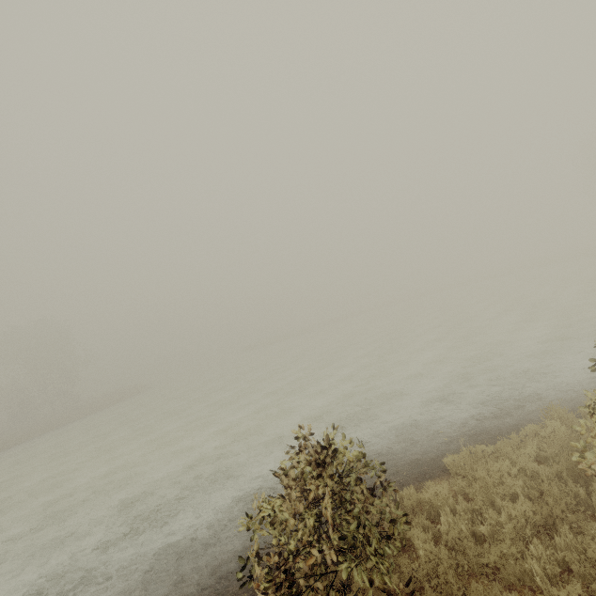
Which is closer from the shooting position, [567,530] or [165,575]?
[567,530]

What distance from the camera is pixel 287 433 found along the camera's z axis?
490 inches

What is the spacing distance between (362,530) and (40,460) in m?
27.2

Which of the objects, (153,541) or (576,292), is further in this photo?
(576,292)

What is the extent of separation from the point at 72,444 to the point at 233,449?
1903cm

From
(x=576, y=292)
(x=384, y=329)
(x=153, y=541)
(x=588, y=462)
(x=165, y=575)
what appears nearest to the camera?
(x=588, y=462)

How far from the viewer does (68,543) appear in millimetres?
9074

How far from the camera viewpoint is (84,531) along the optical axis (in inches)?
375

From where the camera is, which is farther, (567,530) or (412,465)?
(412,465)

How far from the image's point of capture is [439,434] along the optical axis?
8.57 metres

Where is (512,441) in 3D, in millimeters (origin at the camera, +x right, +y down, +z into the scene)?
(4684, 3143, 6556)

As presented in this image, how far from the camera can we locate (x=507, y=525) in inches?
176

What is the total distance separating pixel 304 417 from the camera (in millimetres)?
13799

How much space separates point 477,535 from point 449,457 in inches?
71.6

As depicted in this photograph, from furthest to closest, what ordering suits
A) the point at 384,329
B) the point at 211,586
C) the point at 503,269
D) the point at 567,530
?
the point at 503,269
the point at 384,329
the point at 211,586
the point at 567,530

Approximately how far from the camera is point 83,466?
1677 centimetres

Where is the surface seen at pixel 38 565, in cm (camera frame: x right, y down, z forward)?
(-728, 751, 840)

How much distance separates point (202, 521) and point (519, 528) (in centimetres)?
726

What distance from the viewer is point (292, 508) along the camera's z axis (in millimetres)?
4723

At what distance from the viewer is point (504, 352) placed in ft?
46.7
